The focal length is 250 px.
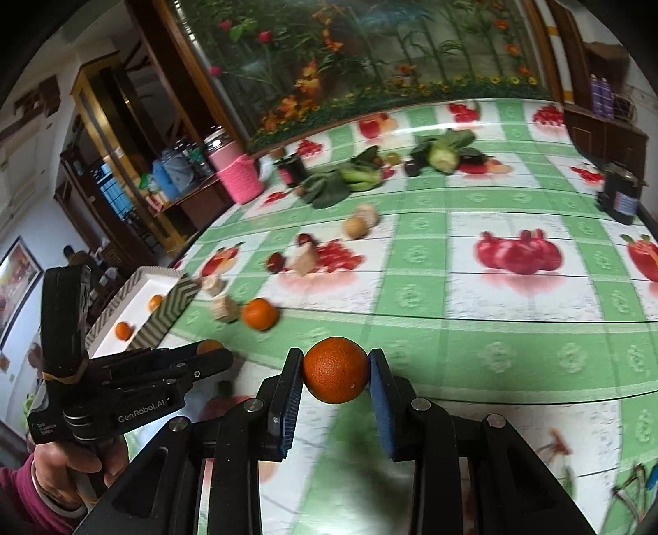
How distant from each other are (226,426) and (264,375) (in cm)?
13.1

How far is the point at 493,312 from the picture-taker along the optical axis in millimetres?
154

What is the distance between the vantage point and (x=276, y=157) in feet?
1.474

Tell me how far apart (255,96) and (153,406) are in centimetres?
156.3

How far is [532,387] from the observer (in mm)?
109

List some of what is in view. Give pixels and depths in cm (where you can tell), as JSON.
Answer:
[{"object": "black box", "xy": [620, 197]}, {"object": "orange", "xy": [335, 369], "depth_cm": 10.3}]

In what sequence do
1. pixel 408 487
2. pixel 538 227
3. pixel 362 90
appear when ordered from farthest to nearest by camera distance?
pixel 362 90
pixel 538 227
pixel 408 487

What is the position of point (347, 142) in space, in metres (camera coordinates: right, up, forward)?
(0.038, 0.346, 0.510)

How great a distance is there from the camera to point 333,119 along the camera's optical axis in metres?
1.077

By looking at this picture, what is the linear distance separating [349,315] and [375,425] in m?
0.093

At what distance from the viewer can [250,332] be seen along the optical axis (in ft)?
0.768

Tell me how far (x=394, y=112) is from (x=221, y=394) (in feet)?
1.865

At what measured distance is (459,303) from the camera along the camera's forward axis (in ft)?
0.562

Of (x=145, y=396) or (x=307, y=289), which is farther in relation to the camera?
(x=307, y=289)

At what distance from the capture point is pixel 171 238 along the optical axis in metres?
1.962

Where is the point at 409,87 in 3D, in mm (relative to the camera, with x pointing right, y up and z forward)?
(370, 971, 868)

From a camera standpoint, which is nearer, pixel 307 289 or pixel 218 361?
pixel 218 361

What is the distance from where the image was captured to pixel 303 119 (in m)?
1.117
